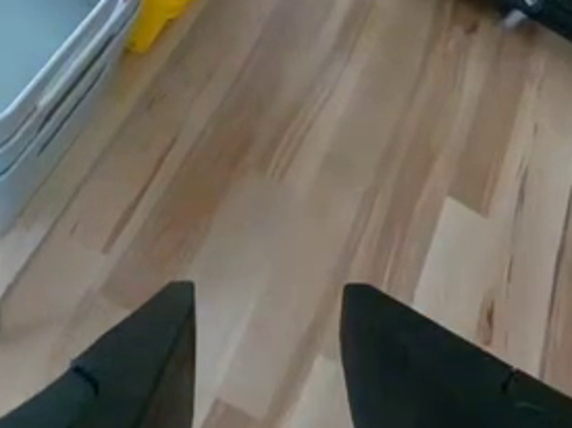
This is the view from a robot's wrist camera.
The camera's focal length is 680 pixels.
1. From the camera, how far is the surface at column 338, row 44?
0.493 metres
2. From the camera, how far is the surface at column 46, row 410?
0.063 metres
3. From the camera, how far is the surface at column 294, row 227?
0.420 metres
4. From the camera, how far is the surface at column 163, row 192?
0.399 metres
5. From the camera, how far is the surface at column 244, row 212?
0.413 metres
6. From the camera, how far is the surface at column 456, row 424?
0.070 metres
